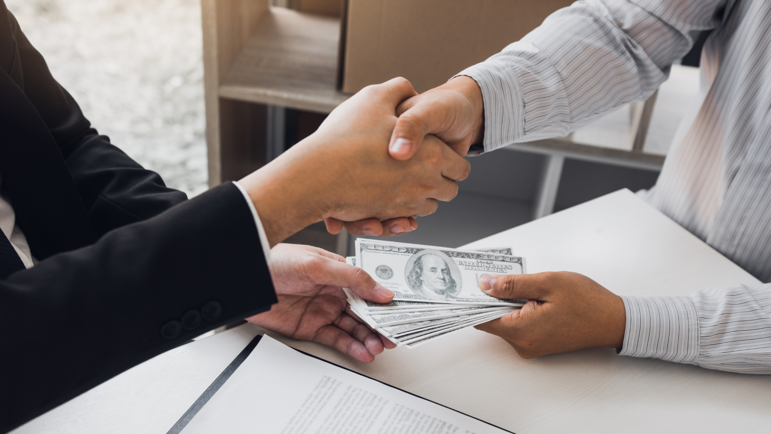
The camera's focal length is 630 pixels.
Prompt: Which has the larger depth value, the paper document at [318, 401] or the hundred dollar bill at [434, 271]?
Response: the hundred dollar bill

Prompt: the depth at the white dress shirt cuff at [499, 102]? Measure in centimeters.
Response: 65.5 cm

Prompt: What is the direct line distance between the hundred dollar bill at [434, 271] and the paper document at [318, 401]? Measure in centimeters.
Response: 18.3 cm

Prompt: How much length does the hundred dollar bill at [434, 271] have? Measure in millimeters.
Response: 159 mm

